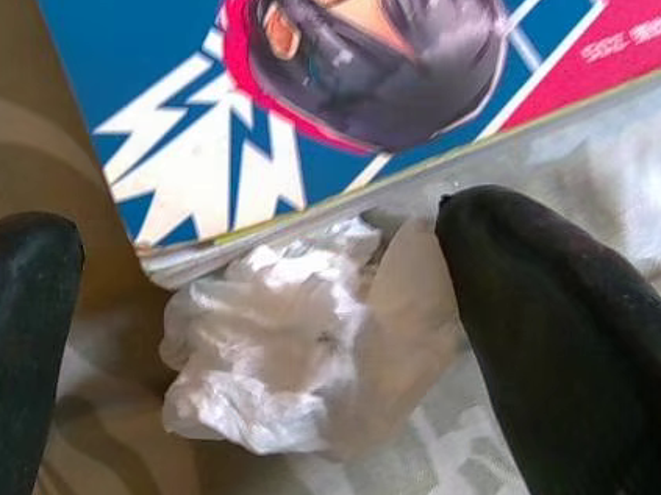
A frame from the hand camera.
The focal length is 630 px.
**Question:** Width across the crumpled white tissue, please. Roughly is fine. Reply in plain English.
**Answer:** 5 cm, roughly.

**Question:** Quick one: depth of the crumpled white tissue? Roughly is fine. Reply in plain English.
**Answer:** 10 cm, roughly.

